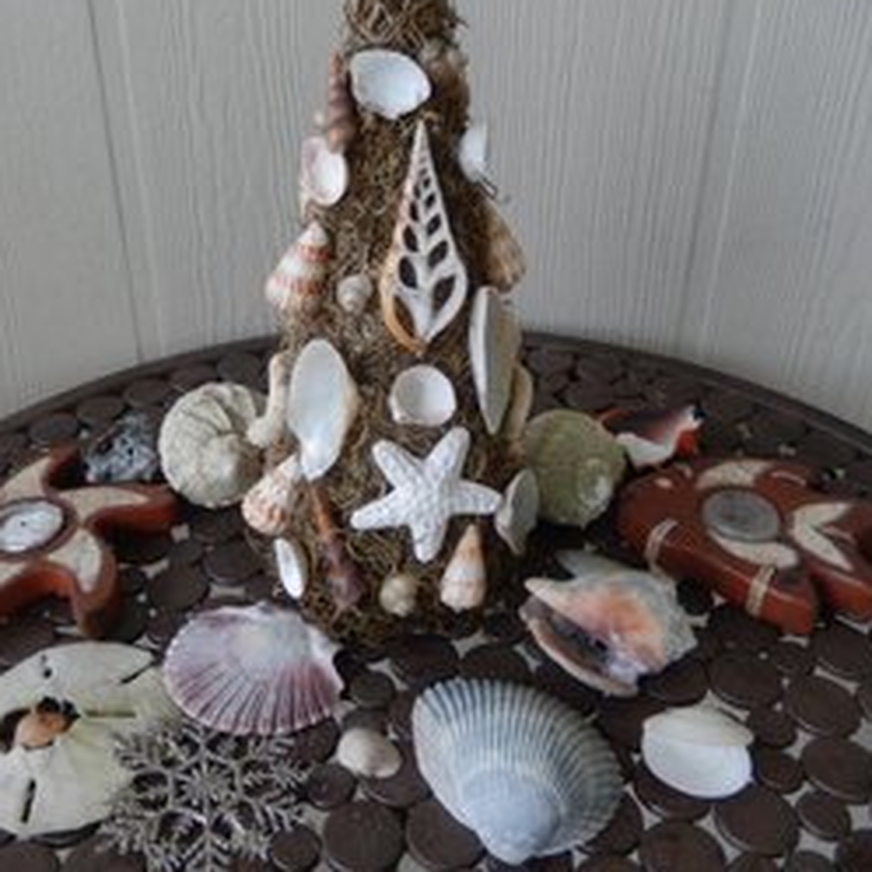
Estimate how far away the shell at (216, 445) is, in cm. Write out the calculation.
Endpoints: (210, 382), (210, 509)
True span ≈ 7.4 cm
Apparent span = 509 - 382 = 127 px
Focal length ≈ 1010 px
Distance = focal length × true span / apparent span = 1010 × 7.4 / 127 = 58.9 cm
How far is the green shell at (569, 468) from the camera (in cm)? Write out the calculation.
Endpoints: (575, 410), (575, 527)
True span ≈ 6.0 cm
Apparent span = 527 - 410 = 117 px
Distance = focal length × true span / apparent span = 1010 × 6.0 / 117 = 51.8 cm
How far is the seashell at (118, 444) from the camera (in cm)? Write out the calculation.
Endpoints: (81, 458), (159, 458)
True span ≈ 4.8 cm
Apparent span = 159 - 81 = 78 px
Distance = focal length × true span / apparent span = 1010 × 4.8 / 78 = 62.2 cm
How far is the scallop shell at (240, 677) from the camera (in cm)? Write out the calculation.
Endpoints: (160, 675), (340, 675)
True span ≈ 7.9 cm
Apparent span = 340 - 160 = 180 px
Distance = focal length × true span / apparent span = 1010 × 7.9 / 180 = 44.3 cm
